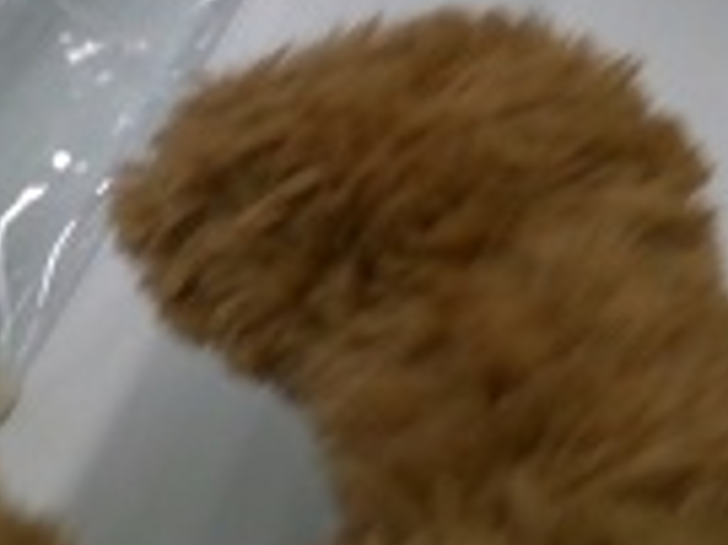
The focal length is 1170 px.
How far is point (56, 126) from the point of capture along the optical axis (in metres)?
0.346

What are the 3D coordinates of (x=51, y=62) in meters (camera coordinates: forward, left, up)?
(0.363, 0.100, 0.067)

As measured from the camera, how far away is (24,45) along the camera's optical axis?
369mm

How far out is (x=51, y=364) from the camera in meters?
0.298

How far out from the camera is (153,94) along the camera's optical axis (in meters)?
0.349

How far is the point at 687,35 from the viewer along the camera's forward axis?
1.109 ft

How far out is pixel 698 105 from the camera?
32.3 cm

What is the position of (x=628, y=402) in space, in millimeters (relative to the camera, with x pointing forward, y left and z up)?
(141, -30, -14)

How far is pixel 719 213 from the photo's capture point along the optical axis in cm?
30.3

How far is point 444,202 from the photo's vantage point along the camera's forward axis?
15.8cm

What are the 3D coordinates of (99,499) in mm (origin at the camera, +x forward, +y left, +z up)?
(275, 62, -52)

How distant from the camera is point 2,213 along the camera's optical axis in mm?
329
